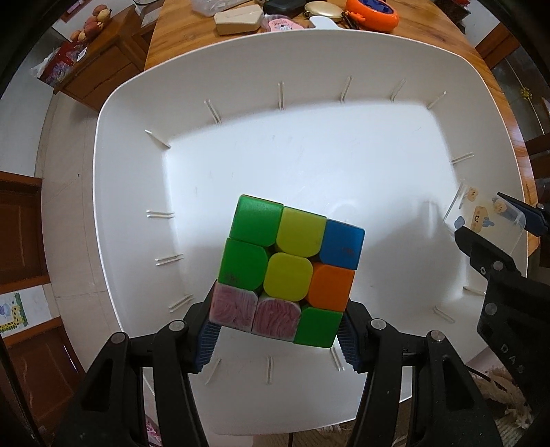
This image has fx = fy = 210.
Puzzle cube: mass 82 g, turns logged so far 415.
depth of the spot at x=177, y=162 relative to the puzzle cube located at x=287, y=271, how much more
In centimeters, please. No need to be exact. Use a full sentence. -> With the puzzle cube located at x=287, y=271 set to zero depth, the spot at x=177, y=162 sits at 9 cm.
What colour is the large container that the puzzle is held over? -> White
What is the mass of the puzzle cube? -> 82 g
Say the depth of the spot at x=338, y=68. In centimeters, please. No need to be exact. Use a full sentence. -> The spot at x=338, y=68 sits 12 cm from the camera.
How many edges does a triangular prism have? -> Nine
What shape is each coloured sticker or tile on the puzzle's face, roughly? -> Square with rounded corners
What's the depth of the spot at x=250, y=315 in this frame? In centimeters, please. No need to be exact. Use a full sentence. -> The spot at x=250, y=315 lies at roughly 8 cm from the camera.
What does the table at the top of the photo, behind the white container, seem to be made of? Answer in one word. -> Wood
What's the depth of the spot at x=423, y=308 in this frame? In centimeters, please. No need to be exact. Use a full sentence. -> From the lens, the spot at x=423, y=308 is about 16 cm away.
